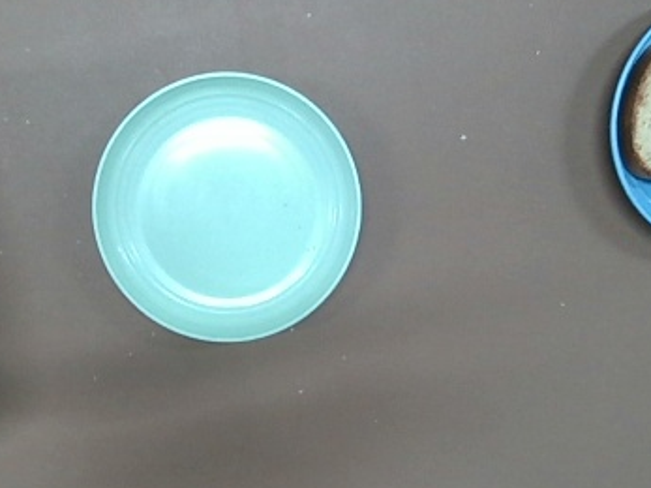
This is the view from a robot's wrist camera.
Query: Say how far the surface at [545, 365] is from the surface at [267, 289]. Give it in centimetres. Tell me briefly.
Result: Close to 23.4 centimetres.
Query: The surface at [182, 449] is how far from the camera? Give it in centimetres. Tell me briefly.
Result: That's 57.7 centimetres.
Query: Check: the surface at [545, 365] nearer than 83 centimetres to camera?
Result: Yes
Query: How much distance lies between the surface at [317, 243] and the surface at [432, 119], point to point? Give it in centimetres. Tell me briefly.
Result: That's roughly 12.9 centimetres.
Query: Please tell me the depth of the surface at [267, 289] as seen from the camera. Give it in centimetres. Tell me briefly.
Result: I'd estimate 56.3 centimetres.
